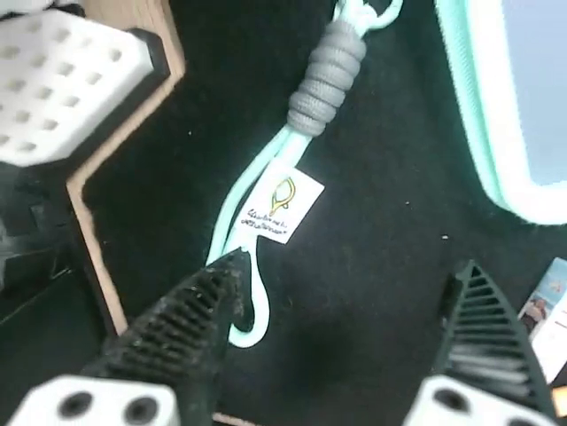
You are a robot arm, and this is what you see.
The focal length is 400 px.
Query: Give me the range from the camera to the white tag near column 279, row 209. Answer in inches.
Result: 6.3 in.
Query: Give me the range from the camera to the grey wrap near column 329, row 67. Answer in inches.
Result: 5.5 in.
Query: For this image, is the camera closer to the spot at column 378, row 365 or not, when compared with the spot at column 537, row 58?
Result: No.
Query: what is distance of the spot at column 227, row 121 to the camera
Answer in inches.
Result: 6.0 in.
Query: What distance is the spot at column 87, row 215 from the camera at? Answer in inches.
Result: 6.2 in.
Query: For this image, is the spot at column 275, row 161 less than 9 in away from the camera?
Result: Yes.
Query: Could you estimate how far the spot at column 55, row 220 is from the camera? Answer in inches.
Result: 6.2 in.
